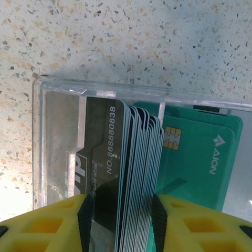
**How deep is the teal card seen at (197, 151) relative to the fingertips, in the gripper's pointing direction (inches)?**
0.4

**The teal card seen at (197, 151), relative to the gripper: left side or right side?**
right

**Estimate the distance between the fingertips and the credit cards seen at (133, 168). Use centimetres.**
2.2

